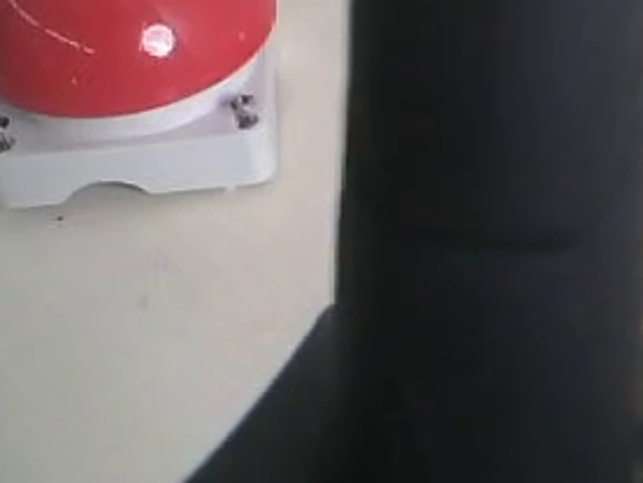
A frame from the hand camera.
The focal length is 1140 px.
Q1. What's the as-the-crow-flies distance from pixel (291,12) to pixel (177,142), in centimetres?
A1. 9.8 centimetres

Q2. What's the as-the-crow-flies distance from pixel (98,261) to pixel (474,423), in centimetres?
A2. 27.7 centimetres

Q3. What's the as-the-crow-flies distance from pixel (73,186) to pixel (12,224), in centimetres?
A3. 2.5 centimetres

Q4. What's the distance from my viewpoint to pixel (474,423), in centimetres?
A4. 7.9 centimetres

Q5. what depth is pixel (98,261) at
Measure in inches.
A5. 13.6 inches

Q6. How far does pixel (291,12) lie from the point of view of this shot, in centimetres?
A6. 41.3 centimetres

